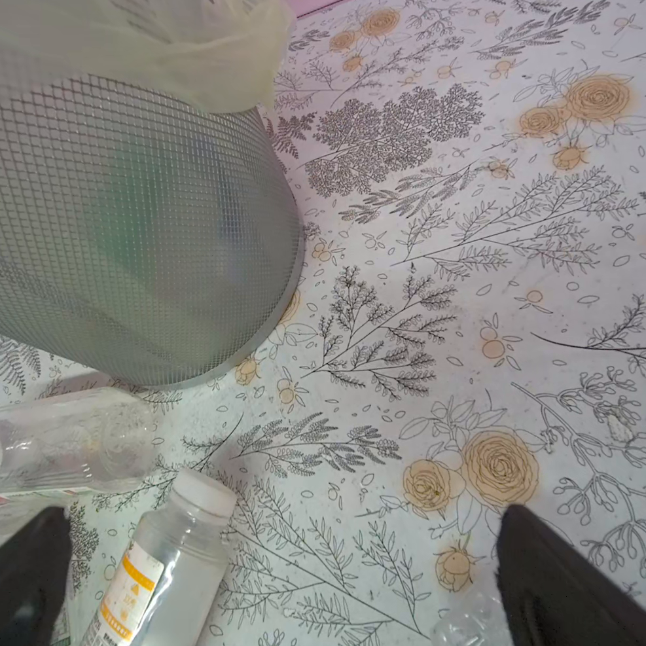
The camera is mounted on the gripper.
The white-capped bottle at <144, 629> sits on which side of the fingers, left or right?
That's left.
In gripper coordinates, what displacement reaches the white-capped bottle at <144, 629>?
You'd move 74 millimetres to the left, 167 millimetres down and 69 millimetres forward.
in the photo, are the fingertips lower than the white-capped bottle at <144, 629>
No.
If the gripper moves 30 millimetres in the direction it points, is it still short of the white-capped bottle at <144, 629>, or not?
yes
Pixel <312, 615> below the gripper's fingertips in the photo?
Yes.
